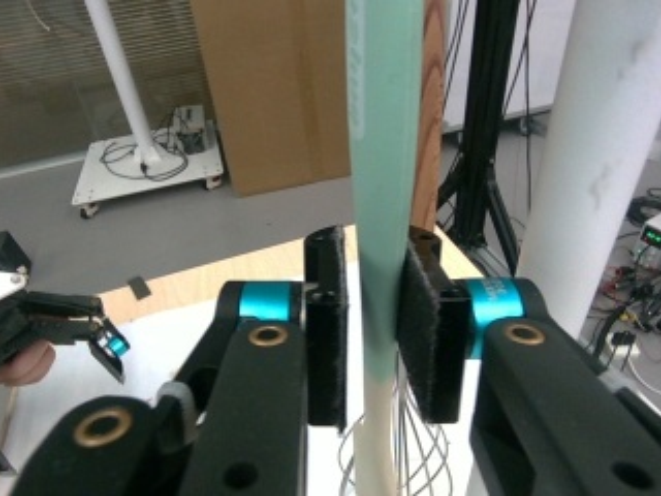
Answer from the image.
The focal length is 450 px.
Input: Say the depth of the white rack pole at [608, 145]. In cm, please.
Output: 9 cm.
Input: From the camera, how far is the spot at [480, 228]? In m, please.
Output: 1.51 m.
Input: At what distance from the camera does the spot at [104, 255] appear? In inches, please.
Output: 68 in.
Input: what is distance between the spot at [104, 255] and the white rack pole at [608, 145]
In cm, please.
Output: 188 cm.
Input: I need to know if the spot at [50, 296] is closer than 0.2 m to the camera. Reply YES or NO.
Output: NO.
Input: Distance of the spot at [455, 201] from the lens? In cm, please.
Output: 153 cm.
